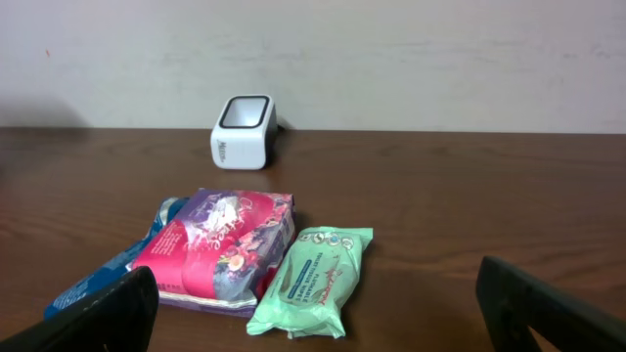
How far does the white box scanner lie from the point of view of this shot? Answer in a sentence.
I'd say 0.482 m.
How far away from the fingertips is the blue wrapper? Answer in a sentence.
Distance is 0.281 m.
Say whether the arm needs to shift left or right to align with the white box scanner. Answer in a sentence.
That's left.
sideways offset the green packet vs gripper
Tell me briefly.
Roughly 0.003 m to the right for the green packet.
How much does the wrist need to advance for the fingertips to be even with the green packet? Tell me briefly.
Approx. 0.133 m.
